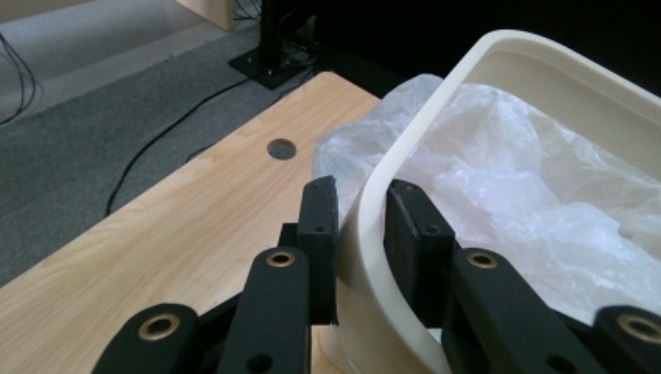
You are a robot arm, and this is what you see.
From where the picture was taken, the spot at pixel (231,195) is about 19.5 in away.
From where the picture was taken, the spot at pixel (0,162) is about 46.8 in away.
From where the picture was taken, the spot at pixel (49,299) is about 14.7 in away.
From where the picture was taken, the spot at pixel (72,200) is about 45.3 in away.
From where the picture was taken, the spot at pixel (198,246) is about 17.3 in away.
